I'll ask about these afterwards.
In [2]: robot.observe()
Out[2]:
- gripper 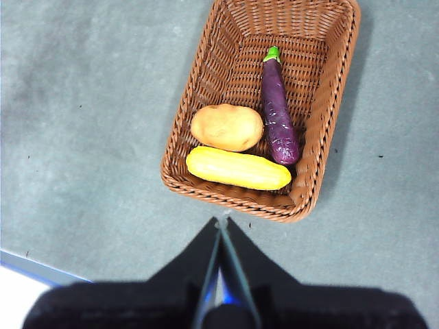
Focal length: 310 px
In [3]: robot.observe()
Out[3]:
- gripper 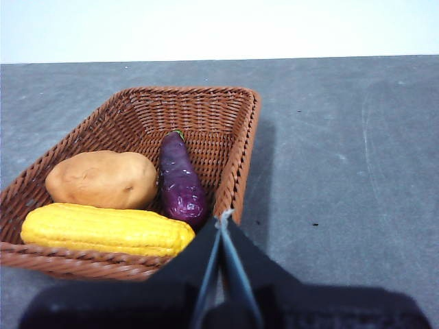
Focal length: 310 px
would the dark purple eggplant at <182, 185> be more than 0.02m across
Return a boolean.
true
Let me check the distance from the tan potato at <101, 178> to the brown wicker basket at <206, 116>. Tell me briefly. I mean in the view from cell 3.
Around 0.193m, point to point.
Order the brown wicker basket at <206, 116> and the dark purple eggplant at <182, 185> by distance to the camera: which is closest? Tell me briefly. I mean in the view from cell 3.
The dark purple eggplant is nearer.
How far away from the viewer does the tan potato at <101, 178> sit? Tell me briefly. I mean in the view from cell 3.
0.249m from the camera.
